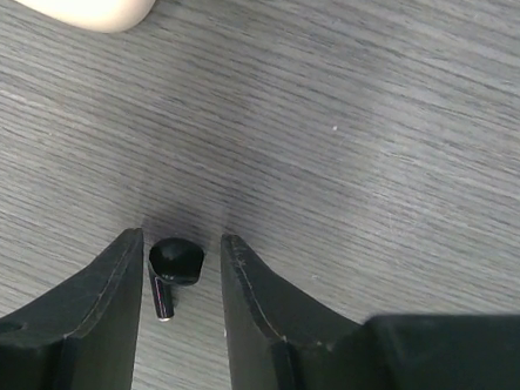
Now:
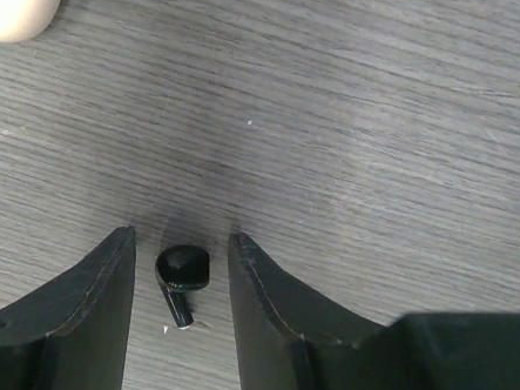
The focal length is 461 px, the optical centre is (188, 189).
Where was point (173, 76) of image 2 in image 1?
[261, 77]
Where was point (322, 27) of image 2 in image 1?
[419, 35]
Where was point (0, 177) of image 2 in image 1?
[76, 167]
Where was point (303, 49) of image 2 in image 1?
[397, 57]
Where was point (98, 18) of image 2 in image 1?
[190, 13]
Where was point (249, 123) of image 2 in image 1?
[334, 129]
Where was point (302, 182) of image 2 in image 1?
[383, 193]
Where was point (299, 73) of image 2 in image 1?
[391, 81]
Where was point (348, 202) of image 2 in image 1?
[428, 216]
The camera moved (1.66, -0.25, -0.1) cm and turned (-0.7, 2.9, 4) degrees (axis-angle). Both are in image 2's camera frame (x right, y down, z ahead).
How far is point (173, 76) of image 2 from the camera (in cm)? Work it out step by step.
Match in image 1: (261, 77)
Lens distortion: small
With the camera's turn undone = (261, 77) rotated by (0.7, -2.9, -4) degrees = (229, 68)
Disparity in x = 229 - 173 = 56 px
Pixels from centre = 229 - 188 = 41 px
Depth = (focal length × move right - pixels from centre × move ahead) / disparity = (461 × 1.66 - 41 × (-0.1)) / 56 = (765.26 - (-4.1)) / 56 = 769.36 / 56 = 13.7 cm
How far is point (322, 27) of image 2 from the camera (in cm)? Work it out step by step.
Match in image 1: (419, 35)
Lens distortion: small
With the camera's turn undone = (419, 35) rotated by (0.7, -2.9, -4) degrees = (380, 18)
Disparity in x = 380 - 322 = 58 px
Pixels from centre = 380 - 188 = 192 px
Depth = (focal length × move right - pixels from centre × move ahead) / disparity = (461 × 1.66 - 192 × (-0.1)) / 58 = (765.26 - (-19.2)) / 58 = 784.46 / 58 = 13.5 cm
